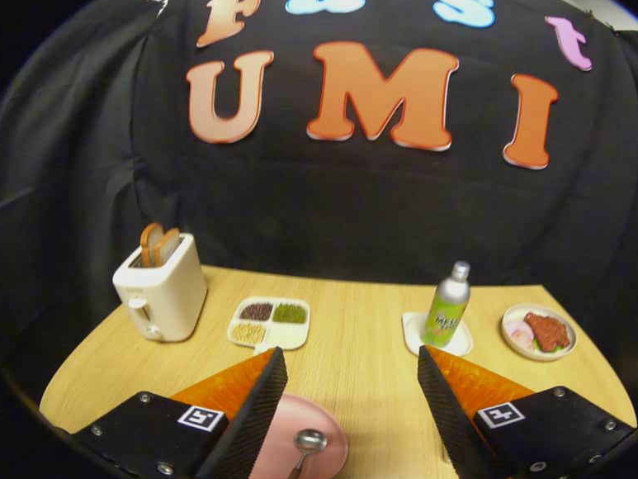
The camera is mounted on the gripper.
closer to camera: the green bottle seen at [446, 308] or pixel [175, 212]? the green bottle seen at [446, 308]
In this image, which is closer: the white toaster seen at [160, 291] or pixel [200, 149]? the white toaster seen at [160, 291]
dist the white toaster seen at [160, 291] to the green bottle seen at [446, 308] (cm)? ~48.3 cm
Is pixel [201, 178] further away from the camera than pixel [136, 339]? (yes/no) yes
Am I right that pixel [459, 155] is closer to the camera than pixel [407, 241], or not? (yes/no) yes
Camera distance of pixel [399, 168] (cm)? ~63.8 cm
